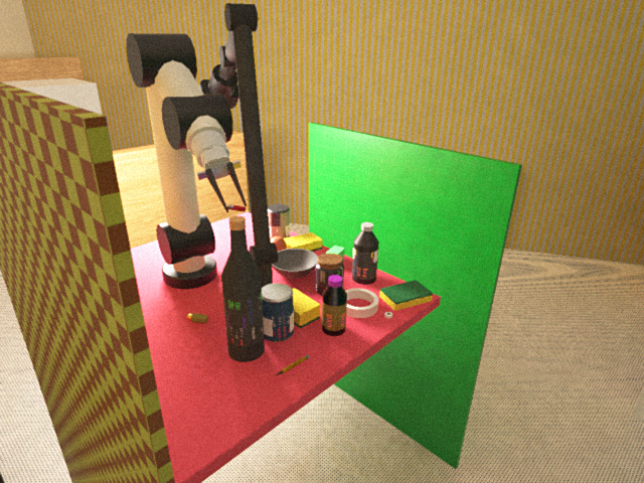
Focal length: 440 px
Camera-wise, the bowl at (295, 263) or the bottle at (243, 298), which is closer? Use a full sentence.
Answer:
Of the bottle at (243, 298) and the bowl at (295, 263), the one nearer the lens is the bottle.
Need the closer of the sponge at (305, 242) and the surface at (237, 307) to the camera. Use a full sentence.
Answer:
Looking at the sponge at (305, 242) and the surface at (237, 307), the camera sits closer to the surface at (237, 307).
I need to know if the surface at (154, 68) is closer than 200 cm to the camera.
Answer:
Yes
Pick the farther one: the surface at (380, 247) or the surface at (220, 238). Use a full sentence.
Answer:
Of the surface at (380, 247) and the surface at (220, 238), the camera is farther from the surface at (380, 247).
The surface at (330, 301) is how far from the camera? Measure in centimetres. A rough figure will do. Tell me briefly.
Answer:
The depth of the surface at (330, 301) is 95 cm.
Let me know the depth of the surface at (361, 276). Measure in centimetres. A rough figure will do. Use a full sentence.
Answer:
In this image, the depth of the surface at (361, 276) is roughly 118 cm.
